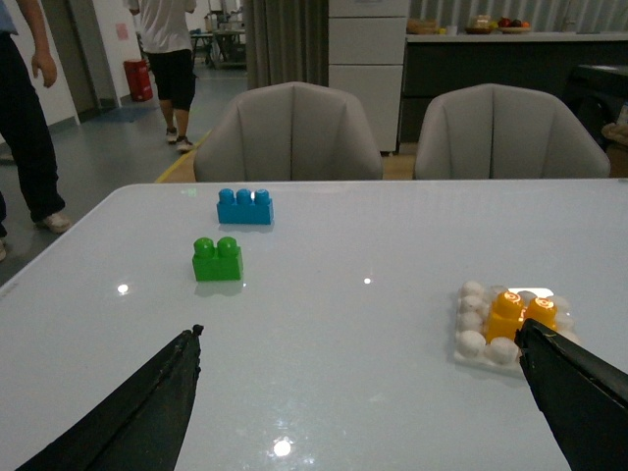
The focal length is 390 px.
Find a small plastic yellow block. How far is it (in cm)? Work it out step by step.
Position in the image: (504, 319)
Edge pixels: (500, 335), (513, 293)
Apparent size = √((513 - 500)² + (335 - 293)²) = 44 px
Actual size ≈ 4.7 cm
Distance = focal length × actual size / apparent size = 390 × 4.7 / 44 = 41.7 cm
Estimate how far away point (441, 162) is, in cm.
98.5
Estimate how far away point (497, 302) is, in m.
0.419
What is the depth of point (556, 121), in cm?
98.9
